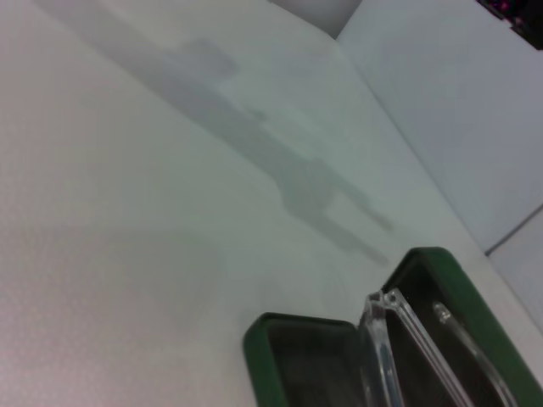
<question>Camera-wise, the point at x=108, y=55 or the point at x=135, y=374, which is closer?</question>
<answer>point at x=135, y=374</answer>
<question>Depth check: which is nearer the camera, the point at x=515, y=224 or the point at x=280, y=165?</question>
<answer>point at x=280, y=165</answer>
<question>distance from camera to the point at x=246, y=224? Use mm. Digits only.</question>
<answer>310</answer>
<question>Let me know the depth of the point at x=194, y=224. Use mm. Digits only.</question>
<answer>284</answer>
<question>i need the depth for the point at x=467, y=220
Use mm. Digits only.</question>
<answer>538</answer>
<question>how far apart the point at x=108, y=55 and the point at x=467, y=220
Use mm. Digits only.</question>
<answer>382</answer>
